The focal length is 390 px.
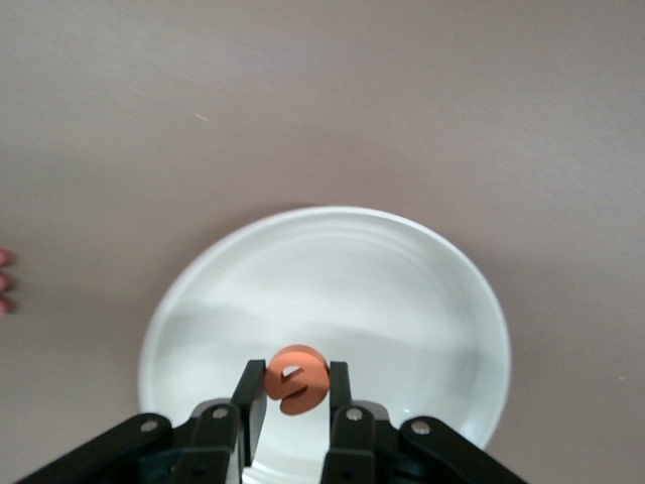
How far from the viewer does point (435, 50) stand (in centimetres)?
20.3

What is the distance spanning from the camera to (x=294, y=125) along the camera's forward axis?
20.4 centimetres

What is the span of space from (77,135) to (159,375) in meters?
0.130

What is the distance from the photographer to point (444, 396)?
235 millimetres

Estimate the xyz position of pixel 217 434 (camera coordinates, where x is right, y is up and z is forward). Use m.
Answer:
(-0.030, -0.053, 0.109)

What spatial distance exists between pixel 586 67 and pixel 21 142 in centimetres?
30.0

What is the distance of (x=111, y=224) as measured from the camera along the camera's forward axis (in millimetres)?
207

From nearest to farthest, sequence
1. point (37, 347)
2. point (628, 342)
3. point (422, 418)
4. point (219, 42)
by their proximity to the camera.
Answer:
point (422, 418) → point (219, 42) → point (37, 347) → point (628, 342)

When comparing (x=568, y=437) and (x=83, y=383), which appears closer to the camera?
(x=83, y=383)

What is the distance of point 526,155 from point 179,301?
0.670ft

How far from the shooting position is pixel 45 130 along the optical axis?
194 millimetres

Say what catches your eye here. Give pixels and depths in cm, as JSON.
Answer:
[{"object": "plate", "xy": [352, 282], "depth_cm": 21.8}]

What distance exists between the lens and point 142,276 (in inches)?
8.42

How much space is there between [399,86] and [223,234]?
0.123 meters

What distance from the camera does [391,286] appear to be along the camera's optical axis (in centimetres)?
22.0

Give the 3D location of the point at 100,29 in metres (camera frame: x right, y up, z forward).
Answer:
(-0.109, 0.104, 0.187)

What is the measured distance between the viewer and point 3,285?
8.09 inches
